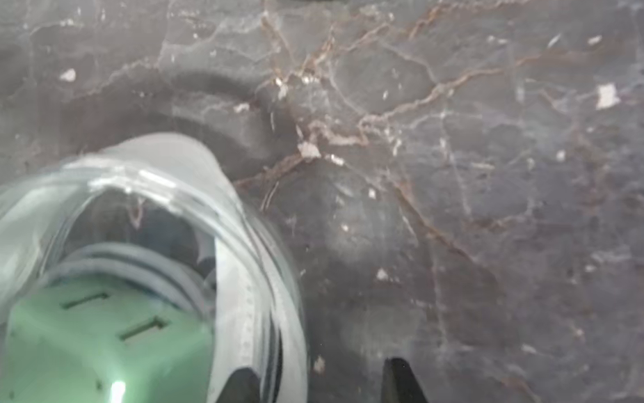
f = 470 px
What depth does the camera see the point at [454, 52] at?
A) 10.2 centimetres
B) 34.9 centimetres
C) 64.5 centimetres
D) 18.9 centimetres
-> A) 10.2 centimetres
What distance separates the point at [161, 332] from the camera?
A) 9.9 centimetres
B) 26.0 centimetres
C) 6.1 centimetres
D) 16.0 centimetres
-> A) 9.9 centimetres
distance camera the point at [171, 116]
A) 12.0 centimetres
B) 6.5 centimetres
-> A) 12.0 centimetres
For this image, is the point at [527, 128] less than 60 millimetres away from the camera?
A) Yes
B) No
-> B) No
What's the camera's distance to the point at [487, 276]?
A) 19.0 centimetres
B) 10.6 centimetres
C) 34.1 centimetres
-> B) 10.6 centimetres
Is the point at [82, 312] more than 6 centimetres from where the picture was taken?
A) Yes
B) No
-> A) Yes
